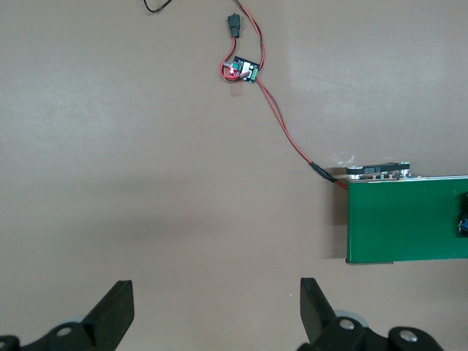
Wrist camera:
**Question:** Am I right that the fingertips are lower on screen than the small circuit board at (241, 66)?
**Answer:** Yes.

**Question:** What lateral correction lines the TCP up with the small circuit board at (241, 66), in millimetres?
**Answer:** Right by 19 mm.

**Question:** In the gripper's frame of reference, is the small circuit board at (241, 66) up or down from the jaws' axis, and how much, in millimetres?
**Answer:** Up by 236 mm.

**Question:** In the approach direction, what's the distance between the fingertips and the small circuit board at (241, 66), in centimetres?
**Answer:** 37.6 cm.

